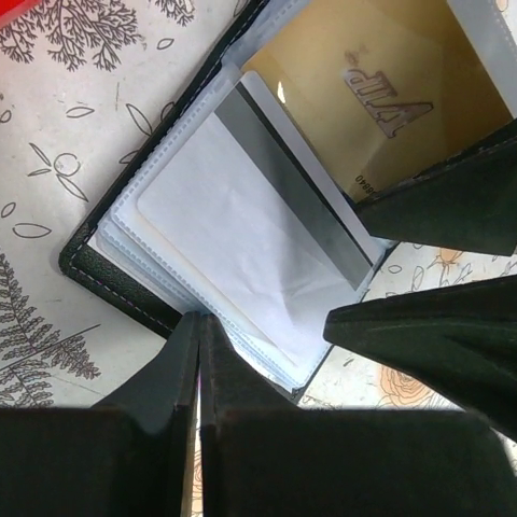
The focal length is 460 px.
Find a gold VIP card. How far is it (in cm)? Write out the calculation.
Location: (372, 72)
Edge pixels: (297, 126), (463, 31)
Size in pixels = sqrt((463 - 297)**2 + (126 - 31)**2) = 191 px
Physical size ~ 5.5 cm
Depth = focal length * physical size / size in pixels = 460 * 5.5 / 191 = 13.2 cm
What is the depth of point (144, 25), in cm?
13.2
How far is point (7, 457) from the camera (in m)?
0.031
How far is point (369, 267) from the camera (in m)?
0.171
